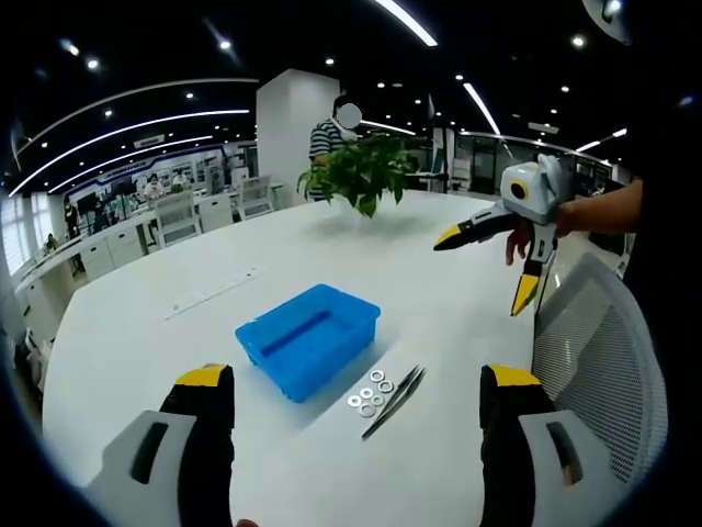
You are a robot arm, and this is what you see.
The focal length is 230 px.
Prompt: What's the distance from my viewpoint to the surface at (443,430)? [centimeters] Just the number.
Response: 18.7

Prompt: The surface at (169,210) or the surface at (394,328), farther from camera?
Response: surface at (169,210)

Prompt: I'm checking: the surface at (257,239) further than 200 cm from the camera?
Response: No

